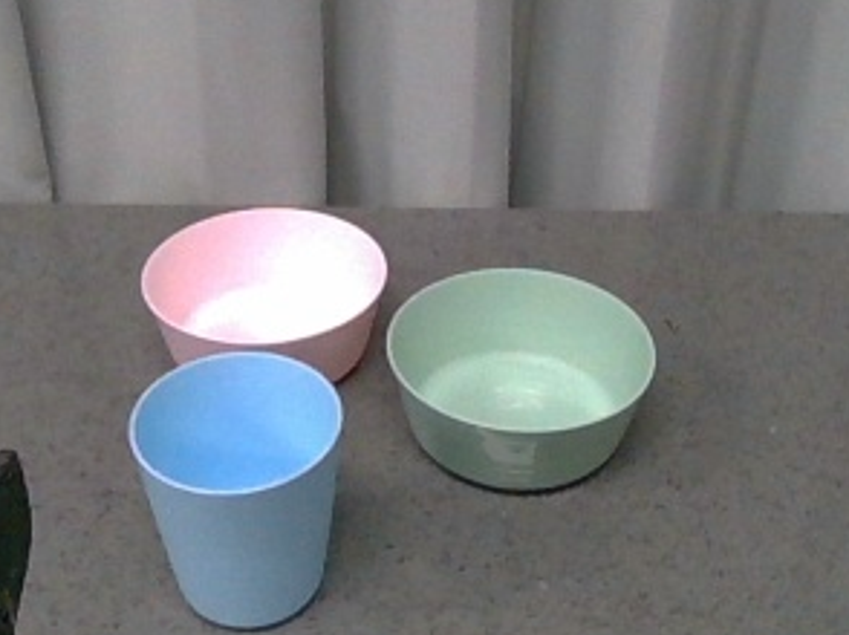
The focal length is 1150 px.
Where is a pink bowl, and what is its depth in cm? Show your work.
Pixel: (264, 287)
Endpoints: (143, 273), (375, 303)
Apparent size = sqrt((375 - 143)^2 + (303 - 273)^2) = 234 px
Real size ≈ 11.6 cm
Distance = focal length * real size / apparent size = 1150 * 11.6 / 234 = 57.0 cm
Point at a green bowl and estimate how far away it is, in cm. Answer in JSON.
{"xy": [518, 376], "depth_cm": 55.7}
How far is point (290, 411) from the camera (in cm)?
44.7
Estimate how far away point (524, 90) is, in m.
0.715
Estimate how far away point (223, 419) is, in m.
0.451
